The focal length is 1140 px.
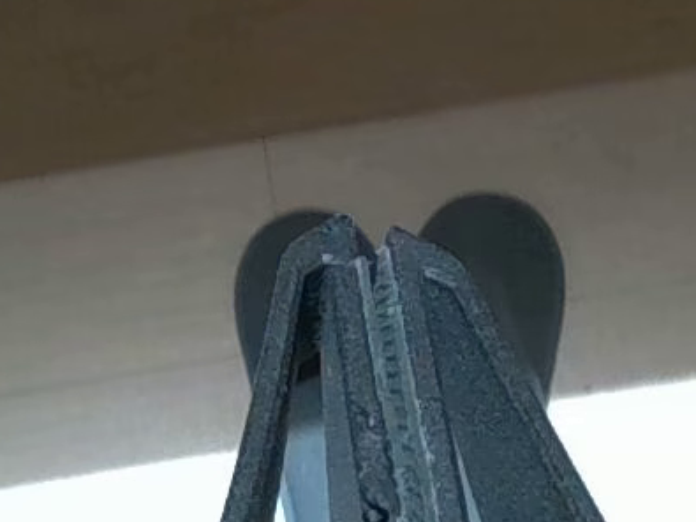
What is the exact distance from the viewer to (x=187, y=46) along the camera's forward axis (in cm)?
96.5

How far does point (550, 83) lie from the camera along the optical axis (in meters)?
0.92

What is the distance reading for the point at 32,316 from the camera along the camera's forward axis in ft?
2.73

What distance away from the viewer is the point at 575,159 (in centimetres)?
88.1

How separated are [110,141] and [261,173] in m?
0.13

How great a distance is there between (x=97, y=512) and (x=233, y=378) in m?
0.13

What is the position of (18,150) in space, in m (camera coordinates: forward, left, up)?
(0.917, 0.268, 0.090)

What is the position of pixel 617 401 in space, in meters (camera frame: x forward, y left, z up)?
(0.770, -0.179, -0.094)

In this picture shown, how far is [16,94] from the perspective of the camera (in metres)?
0.95

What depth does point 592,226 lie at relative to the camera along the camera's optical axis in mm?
848

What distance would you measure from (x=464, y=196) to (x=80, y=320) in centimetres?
29.8

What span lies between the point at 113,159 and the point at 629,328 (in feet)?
1.37

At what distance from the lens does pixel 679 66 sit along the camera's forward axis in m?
0.92

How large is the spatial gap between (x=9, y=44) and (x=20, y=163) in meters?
0.13

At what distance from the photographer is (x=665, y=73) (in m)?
0.92

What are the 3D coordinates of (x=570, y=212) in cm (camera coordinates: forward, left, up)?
(85.5, -16.3, 3.6)

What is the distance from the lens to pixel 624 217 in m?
0.85
